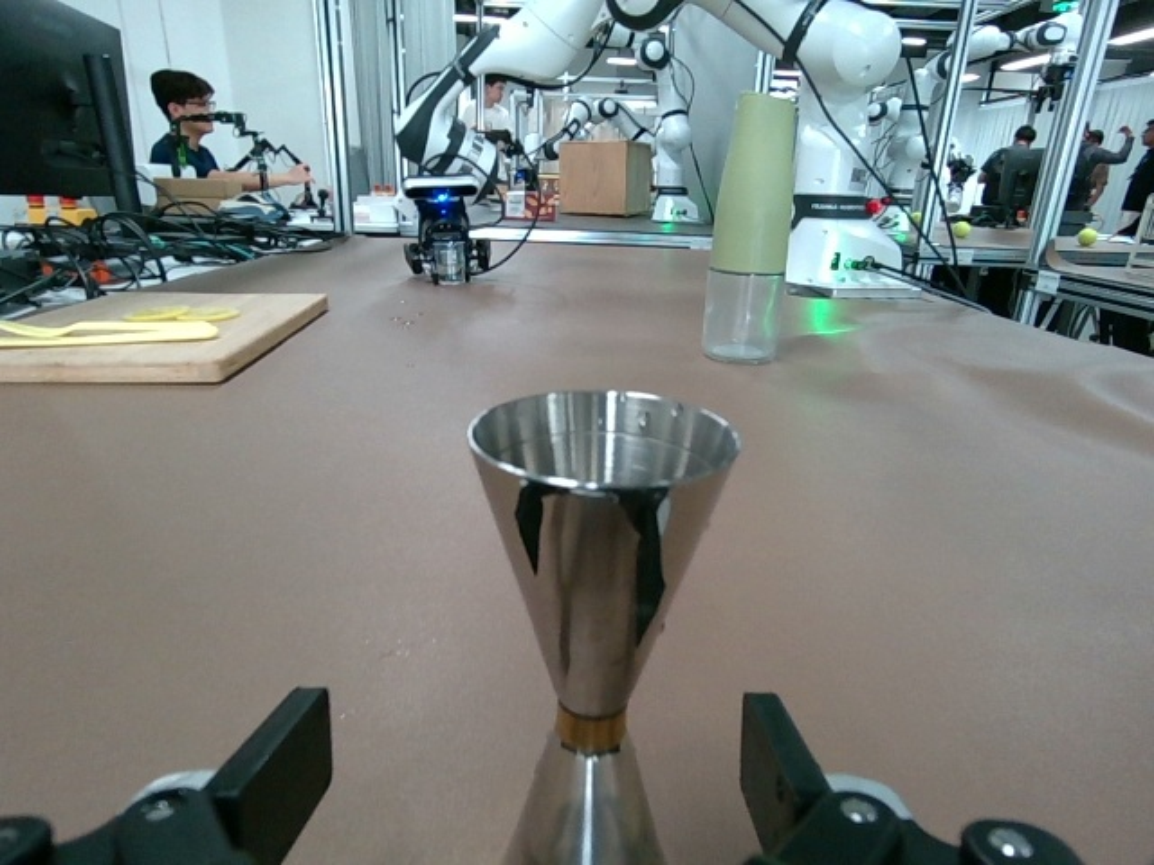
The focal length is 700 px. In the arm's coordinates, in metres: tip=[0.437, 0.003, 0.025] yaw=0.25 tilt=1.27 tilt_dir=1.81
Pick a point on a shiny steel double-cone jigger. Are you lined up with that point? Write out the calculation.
Shiny steel double-cone jigger: at (601, 595)
Spot straight below the gripper: (540, 703)
Gap right in the picture ~ 0.012 m
Gap up in the picture ~ -0.032 m (measured parallel to the ground, though from here the point appears above the landing spot)
Picture right, in the arm's axes = (cos(yaw), sin(yaw)) = (cos(0.25), sin(0.25)) = (0.969, 0.247)
Picture up, in the arm's axes = (-sin(yaw), cos(yaw)) = (-0.247, 0.969)
Move = gap right * picture right + gap up * picture up = 0.012 * (0.969, 0.247) + (-0.032) * (-0.247, 0.969) = (0.020, -0.028) m
Goal = tip + move = (0.437, 0.003) + (0.020, -0.028) = (0.457, -0.025) m
Length of the move = sqrt(0.020**2 + (-0.028)**2) = 0.034 m
Lined up (within 0.02 m)? 0.034 >= 0.02, so no
